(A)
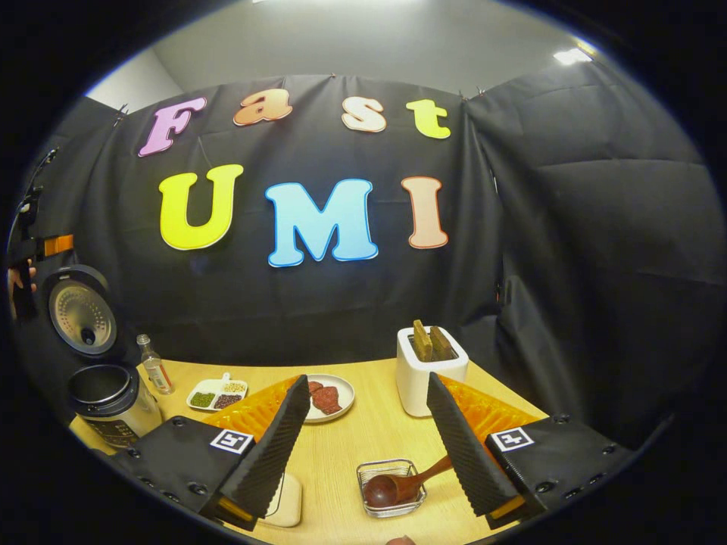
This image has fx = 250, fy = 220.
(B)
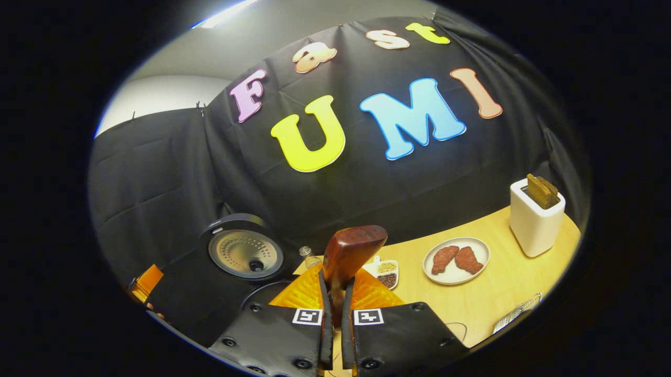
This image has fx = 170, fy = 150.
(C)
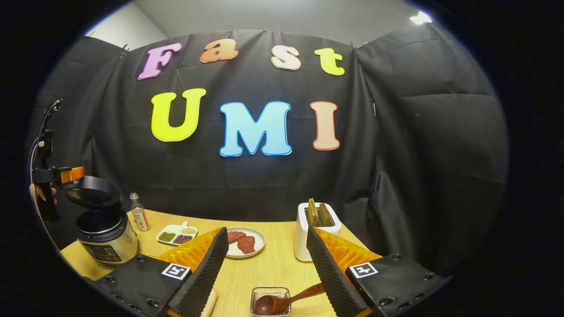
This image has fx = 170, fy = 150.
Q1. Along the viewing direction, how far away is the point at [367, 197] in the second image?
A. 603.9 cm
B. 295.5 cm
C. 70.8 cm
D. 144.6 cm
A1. C

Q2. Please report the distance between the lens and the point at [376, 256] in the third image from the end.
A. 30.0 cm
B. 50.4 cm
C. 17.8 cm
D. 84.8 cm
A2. D

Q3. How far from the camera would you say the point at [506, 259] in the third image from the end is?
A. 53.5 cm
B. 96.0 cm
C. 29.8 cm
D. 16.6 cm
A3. B

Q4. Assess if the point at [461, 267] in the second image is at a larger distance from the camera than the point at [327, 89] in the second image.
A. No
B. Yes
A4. A

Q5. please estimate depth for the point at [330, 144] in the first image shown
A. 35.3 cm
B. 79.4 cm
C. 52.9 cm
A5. B

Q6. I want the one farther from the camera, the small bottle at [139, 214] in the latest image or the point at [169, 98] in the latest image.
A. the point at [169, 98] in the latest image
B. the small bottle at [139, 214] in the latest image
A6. A

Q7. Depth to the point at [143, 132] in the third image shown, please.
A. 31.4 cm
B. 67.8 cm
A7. B

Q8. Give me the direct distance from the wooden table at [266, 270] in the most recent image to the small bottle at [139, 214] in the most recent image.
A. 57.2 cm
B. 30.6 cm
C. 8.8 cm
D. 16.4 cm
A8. A

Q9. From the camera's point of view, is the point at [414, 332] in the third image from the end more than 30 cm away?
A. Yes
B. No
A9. A

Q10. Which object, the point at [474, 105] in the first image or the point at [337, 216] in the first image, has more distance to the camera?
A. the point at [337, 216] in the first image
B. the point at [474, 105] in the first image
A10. B

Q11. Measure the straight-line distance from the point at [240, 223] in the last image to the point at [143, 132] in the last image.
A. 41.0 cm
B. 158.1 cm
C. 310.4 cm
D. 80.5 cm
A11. D

